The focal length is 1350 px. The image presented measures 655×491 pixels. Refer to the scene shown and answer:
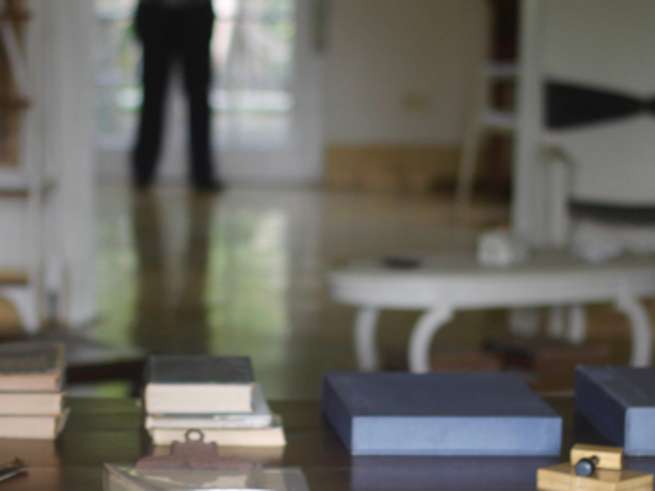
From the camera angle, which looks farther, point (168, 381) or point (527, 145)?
point (527, 145)

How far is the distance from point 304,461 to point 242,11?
25.5 feet

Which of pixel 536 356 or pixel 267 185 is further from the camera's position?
pixel 267 185

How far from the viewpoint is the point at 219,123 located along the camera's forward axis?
368 inches

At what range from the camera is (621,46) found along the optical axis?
16.9ft

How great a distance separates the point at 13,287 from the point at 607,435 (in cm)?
305

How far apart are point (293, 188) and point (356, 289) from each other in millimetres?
5445

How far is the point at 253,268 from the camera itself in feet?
20.3

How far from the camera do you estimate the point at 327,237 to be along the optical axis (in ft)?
23.5

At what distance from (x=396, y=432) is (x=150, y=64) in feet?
23.2

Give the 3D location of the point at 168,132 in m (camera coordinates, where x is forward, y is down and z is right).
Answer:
(9.23, -0.78, -1.09)

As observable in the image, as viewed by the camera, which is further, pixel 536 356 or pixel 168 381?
pixel 536 356

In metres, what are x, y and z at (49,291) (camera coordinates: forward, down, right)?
(4.82, 0.17, -1.00)

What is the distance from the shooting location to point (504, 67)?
8.32 meters

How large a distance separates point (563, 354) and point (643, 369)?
7.27ft

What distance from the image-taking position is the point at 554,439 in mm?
1639

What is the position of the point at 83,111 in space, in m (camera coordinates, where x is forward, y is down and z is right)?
(4.78, -0.48, -0.87)

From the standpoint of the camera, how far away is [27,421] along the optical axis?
1.66 meters

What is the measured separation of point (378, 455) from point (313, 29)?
7.74 m

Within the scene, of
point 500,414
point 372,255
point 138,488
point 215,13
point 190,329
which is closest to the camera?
point 138,488

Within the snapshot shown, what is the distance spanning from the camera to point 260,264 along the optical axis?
6.29 m

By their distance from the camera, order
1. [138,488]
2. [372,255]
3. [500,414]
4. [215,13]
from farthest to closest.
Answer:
1. [215,13]
2. [372,255]
3. [500,414]
4. [138,488]

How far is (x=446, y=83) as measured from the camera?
9.42 metres
